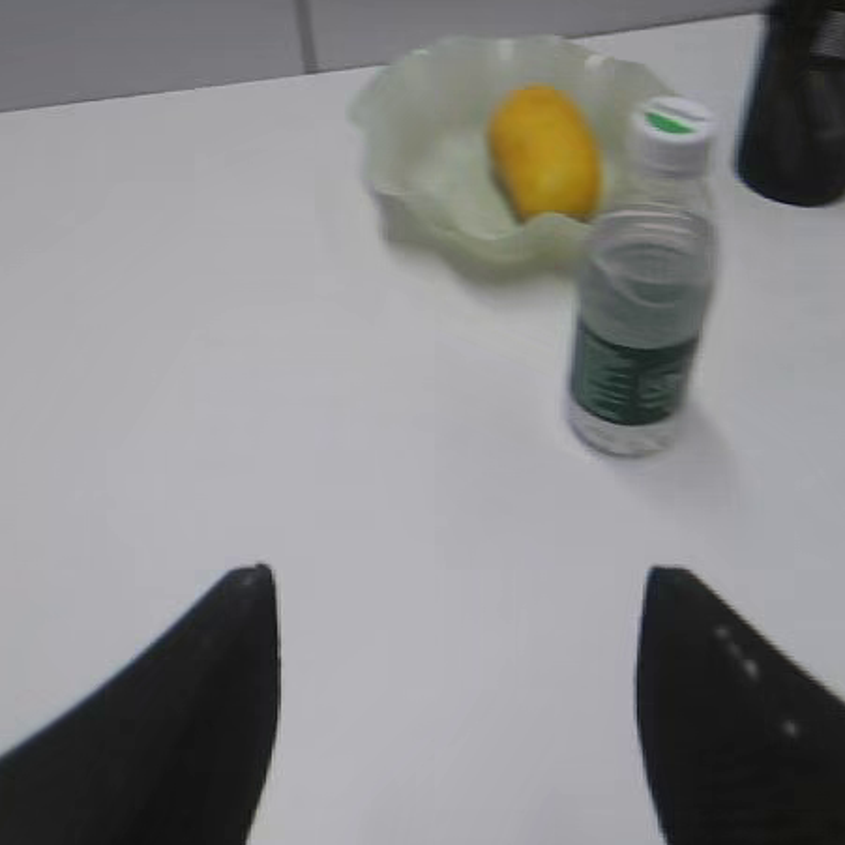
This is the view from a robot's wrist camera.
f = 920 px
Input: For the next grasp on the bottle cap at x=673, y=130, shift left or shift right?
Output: Right.
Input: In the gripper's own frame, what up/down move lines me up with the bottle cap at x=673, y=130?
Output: Go 4.2 centimeters up.
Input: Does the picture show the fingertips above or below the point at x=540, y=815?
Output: In the picture, the fingertips are above the point at x=540, y=815.
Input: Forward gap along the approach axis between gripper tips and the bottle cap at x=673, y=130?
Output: About 24.8 centimeters along the axis.
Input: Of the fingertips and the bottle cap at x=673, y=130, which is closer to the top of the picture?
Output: The bottle cap at x=673, y=130 is closer to the top edge than the fingertips.
